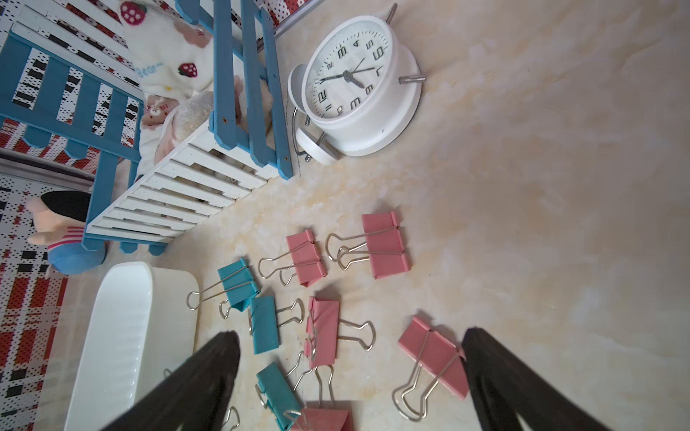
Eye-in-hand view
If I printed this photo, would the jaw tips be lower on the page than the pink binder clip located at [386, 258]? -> Yes.
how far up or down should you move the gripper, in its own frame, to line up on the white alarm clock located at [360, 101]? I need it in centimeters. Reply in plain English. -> The gripper's vertical error to the white alarm clock located at [360, 101], expressed in its own frame, is 7.5 cm up.
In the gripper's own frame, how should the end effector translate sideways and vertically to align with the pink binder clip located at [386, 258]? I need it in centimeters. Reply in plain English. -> To center the pink binder clip located at [386, 258] on the tool axis, the gripper moves 3.3 cm to the right and 3.9 cm down.
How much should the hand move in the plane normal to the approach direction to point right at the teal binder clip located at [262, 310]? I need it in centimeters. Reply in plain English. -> In the tool frame, pointing the fingers straight at the teal binder clip located at [262, 310] calls for a shift of 9.1 cm to the left and 11.3 cm down.
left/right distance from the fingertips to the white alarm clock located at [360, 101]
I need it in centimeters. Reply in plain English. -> I need to move sideways to line up with the white alarm clock located at [360, 101], and the move is 1.0 cm to the right.
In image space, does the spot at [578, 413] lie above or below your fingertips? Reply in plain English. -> In the image, the spot at [578, 413] is below the fingertips.
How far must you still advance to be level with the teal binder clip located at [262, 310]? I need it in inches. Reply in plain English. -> The gripper's remaining advance to be level with the teal binder clip located at [262, 310] is 4.8 in.
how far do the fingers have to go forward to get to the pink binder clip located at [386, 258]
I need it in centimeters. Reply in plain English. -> The pink binder clip located at [386, 258] lies ahead of the gripper tips, along the gripper axis, by 10.9 cm.
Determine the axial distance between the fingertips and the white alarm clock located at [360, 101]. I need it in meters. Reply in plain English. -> Only counting the approach direction, the white alarm clock located at [360, 101] is forward of the fingertip plane by 0.170 m.
